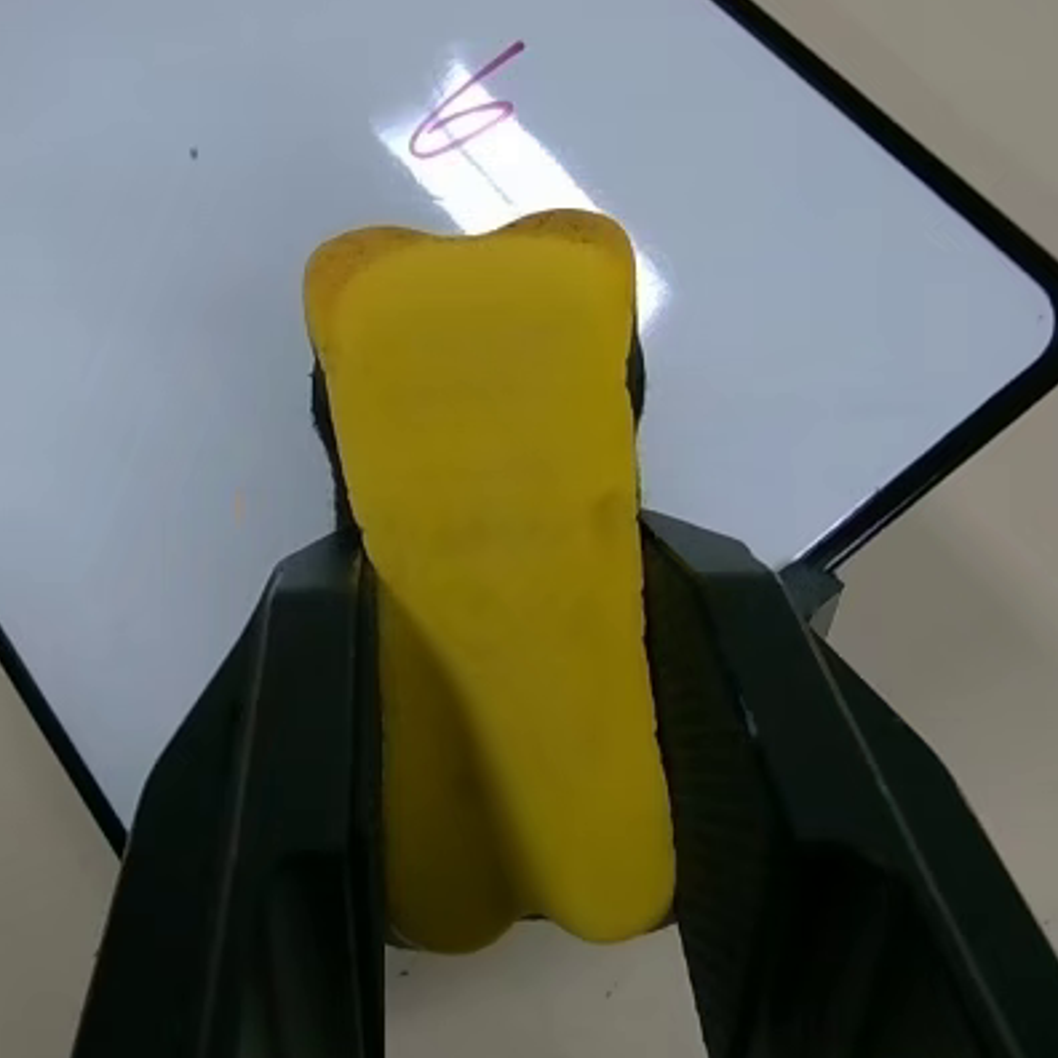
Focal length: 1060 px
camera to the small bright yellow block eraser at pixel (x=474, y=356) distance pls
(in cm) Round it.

9 centimeters

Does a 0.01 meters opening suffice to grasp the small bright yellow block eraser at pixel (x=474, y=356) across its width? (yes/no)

no

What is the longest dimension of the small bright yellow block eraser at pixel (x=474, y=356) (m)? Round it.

0.06 meters

